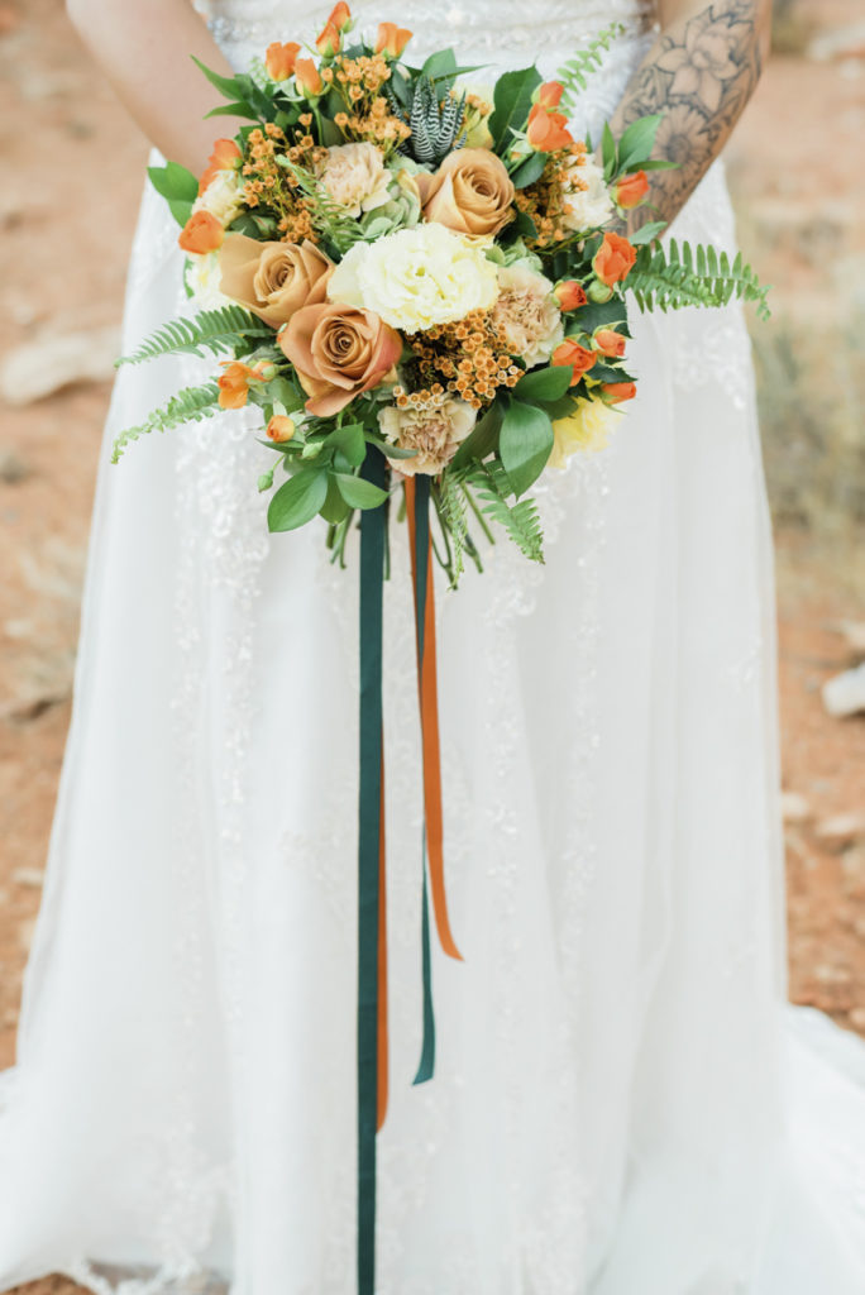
How wide is the green foliage sprig seen at (204, 335), so I know how far to open the claw?
Approximately 0.03m
What's the green leaf seen at (525, 444)'s width?
Approximately 0.04m
Would you mind estimating how wide the orange rose seen at (338, 354) is?
Approximately 0.08m
Measure the green ribbon streamer seen at (420, 629) for me, longest side.
Approximately 0.45m
